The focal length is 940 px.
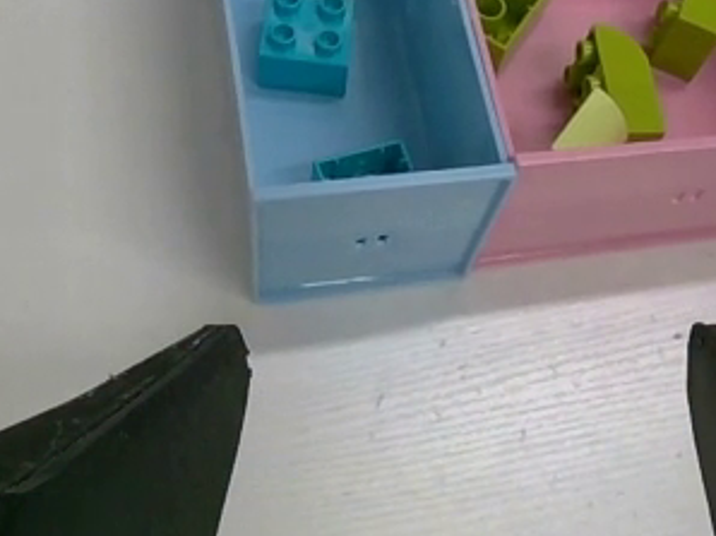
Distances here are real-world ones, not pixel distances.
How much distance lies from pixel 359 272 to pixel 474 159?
5.5cm

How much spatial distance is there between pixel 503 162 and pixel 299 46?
0.102 meters

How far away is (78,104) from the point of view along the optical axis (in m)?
0.341

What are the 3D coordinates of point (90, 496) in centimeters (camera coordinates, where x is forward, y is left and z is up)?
(10.1, 2.7, -2.3)

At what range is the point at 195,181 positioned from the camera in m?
0.333

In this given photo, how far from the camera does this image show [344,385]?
1.013 ft

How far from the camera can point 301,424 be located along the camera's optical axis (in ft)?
0.992

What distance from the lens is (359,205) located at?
265 millimetres

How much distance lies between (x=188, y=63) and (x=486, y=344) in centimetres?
14.9

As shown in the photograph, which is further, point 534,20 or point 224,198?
point 534,20

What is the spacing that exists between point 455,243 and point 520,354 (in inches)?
1.84

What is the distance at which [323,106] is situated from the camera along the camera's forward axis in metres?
0.348

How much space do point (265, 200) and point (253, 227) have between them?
0.016 meters

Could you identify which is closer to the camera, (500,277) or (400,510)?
(400,510)

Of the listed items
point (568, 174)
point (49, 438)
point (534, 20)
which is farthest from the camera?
point (534, 20)

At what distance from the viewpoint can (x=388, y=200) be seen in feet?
0.875

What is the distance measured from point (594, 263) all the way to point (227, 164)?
5.33 inches

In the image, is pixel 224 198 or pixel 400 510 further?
pixel 224 198

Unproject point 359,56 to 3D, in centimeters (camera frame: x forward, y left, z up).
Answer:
(35.8, -0.1, 8.0)

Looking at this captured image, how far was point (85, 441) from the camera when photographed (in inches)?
4.00

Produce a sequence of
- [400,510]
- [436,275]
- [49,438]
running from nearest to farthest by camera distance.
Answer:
[49,438]
[400,510]
[436,275]

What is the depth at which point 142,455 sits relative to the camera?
0.374ft

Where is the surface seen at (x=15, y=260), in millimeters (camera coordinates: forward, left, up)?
(316, 107, 3)
